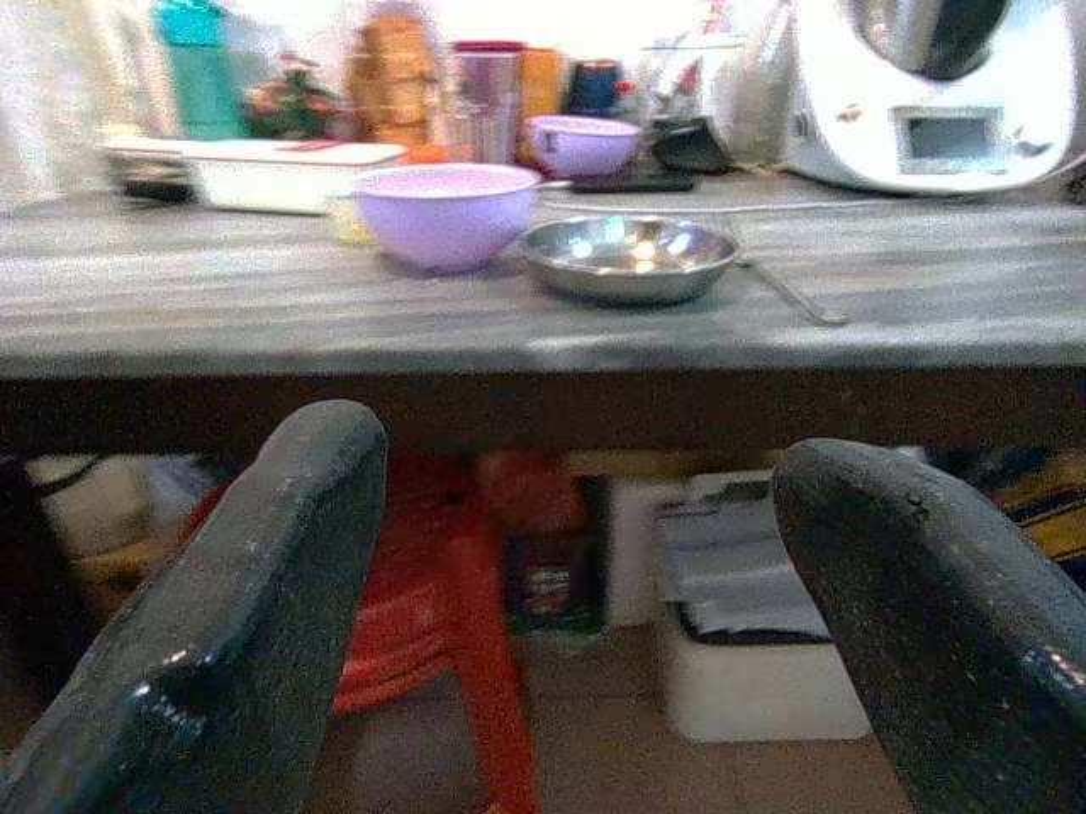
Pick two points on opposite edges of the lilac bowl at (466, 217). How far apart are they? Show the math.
Physical size ≈ 12.2 cm
Edges: (362, 217), (530, 217)
Size in the image = 530 − 362 = 168 px
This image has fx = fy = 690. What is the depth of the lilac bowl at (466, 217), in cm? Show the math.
Distance = focal length × physical size ÷ size in the image = 690 × 12.2 ÷ 168 = 50.1 cm
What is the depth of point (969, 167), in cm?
74.6
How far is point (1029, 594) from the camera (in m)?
0.061
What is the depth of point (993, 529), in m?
0.068
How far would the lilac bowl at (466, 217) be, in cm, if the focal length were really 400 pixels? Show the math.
Distance = focal length × physical size ÷ size in the image = 400 × 12.2 ÷ 168 = 29.0 cm
